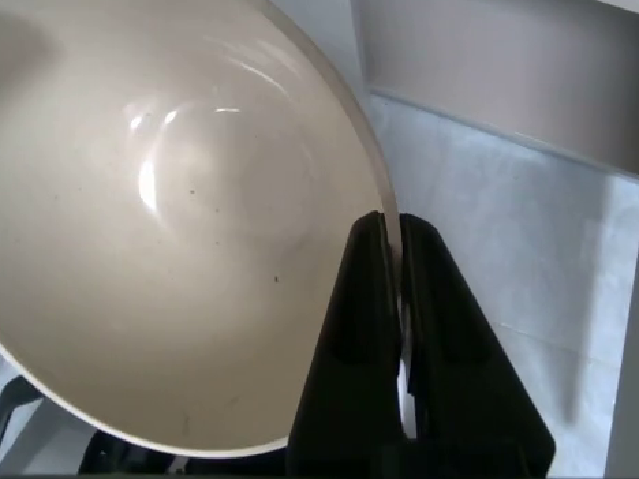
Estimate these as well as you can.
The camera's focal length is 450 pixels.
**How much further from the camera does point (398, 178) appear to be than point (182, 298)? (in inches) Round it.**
Just about 20 in.

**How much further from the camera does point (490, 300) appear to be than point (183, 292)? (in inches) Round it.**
Just about 19 in.

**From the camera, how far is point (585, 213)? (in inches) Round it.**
25 in, roughly.

